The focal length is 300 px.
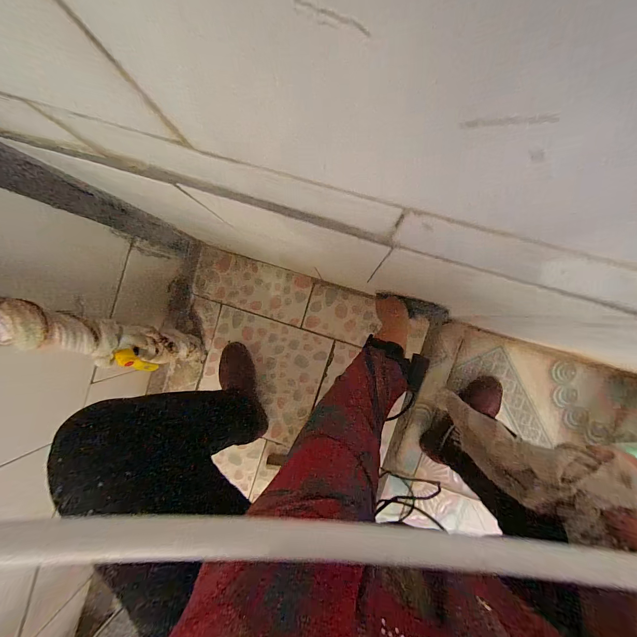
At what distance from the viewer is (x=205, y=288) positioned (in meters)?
0.769

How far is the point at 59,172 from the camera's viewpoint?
425mm

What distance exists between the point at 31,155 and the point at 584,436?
116.6 centimetres

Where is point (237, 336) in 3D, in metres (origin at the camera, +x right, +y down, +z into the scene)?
(-0.205, 0.047, 0.774)

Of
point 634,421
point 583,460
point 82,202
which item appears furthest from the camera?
point 634,421

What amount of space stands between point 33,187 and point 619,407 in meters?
1.180

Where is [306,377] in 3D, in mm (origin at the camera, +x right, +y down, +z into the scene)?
(-30, 151, 770)

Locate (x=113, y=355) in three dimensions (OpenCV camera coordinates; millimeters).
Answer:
(-363, 66, 537)

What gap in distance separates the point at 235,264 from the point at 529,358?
2.444 ft

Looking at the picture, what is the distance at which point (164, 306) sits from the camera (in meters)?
0.718

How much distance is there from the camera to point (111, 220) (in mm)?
527

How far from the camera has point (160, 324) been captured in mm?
717

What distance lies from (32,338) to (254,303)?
17.09 inches

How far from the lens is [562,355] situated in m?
0.712

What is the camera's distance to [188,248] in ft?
2.425

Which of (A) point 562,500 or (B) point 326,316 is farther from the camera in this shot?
(B) point 326,316

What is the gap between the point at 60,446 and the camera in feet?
1.036

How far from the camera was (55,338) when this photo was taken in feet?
1.388

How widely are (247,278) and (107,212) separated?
315mm

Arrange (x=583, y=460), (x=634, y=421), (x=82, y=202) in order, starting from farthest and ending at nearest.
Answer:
(x=634, y=421), (x=82, y=202), (x=583, y=460)

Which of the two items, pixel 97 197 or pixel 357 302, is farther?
pixel 357 302

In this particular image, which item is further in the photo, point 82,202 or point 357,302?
point 357,302

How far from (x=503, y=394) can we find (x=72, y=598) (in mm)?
1184
